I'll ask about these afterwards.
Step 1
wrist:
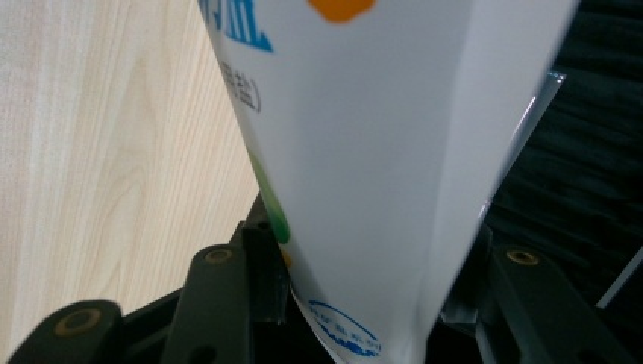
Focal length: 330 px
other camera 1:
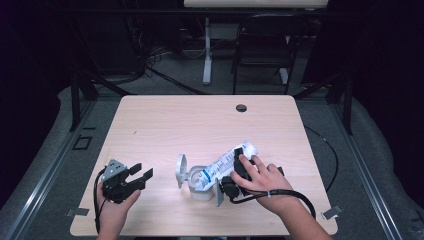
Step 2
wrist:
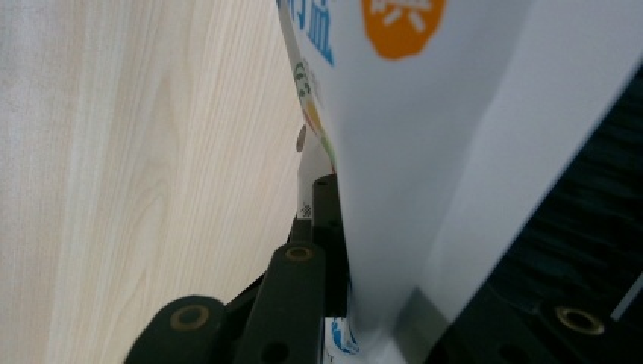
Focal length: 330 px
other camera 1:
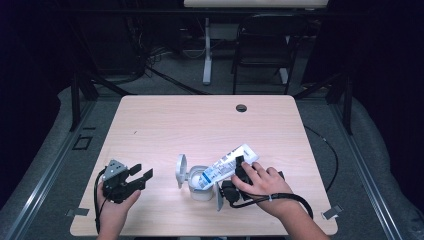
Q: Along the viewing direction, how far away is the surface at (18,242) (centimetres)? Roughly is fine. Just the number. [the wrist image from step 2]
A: 16
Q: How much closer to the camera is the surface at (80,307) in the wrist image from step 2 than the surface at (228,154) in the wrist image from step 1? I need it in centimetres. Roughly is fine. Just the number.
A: 11
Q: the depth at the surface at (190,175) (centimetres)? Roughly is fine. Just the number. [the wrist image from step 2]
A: 27
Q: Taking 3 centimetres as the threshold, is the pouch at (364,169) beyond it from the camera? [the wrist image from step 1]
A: yes
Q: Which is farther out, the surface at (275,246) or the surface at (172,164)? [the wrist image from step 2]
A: surface at (275,246)
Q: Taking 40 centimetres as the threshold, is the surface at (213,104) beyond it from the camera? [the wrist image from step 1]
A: no
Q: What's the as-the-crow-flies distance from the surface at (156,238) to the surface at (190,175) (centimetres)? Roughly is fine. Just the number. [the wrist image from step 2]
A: 6
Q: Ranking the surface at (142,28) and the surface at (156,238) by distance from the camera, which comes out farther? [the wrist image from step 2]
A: surface at (156,238)
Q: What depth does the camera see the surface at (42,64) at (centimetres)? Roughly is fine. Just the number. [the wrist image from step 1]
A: 15
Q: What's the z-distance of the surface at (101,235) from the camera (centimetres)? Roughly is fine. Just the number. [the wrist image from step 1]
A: 22
